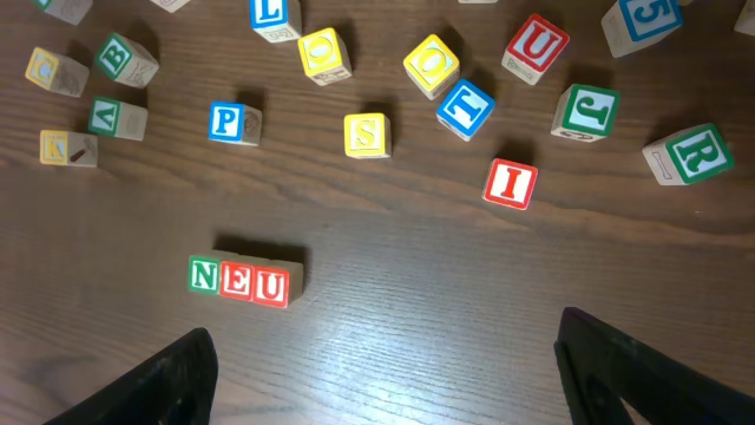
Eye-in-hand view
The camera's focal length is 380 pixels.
Prompt: To grab the wooden cube near <126, 63> from the side while staying clear of the block near <538, 43>, approach from its left or right side, camera's view?
Response: Left.

Prompt: If the block near <538, 43> and the wooden cube near <126, 63> traded places, would the block near <538, 43> end up to the right or left of the wooden cube near <126, 63>?
Response: Left.

Prompt: Trimming the image upward from its lower edge, which of the yellow-topped cube near <366, 125> or the block near <538, 43> is the first to be trimmed off?
Response: The yellow-topped cube.

Prompt: If paint floods the photo upward from the bottom, does the yellow-topped cube near <366, 125> stay clear of it longer than the block near <538, 43>?
Response: No.

